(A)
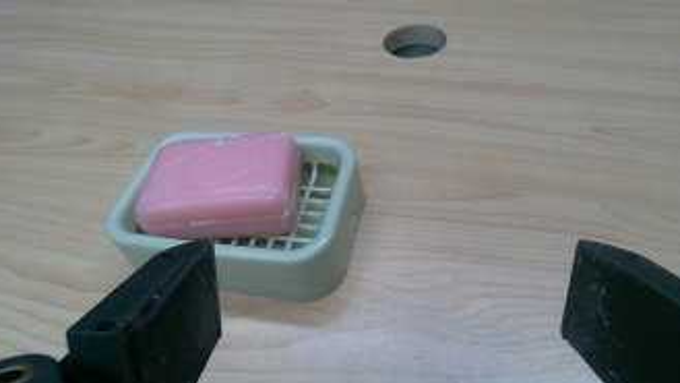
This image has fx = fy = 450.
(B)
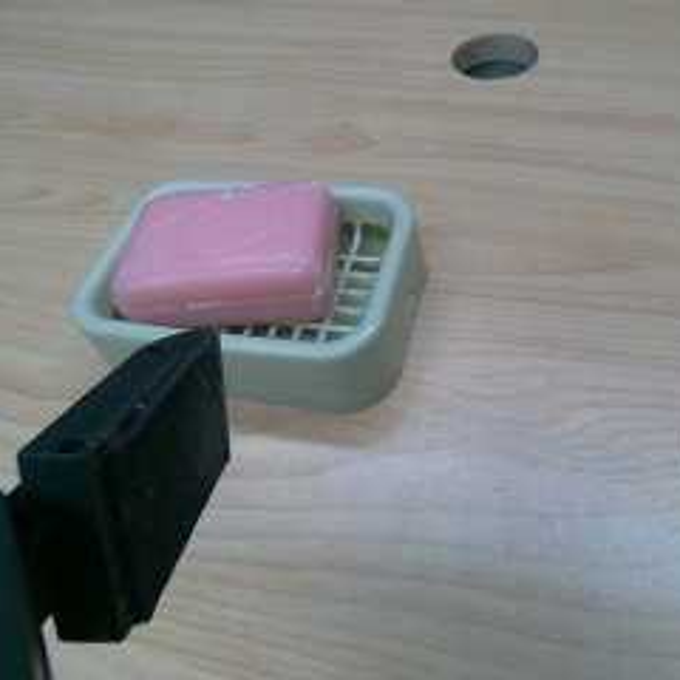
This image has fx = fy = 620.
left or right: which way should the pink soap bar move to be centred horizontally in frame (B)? right
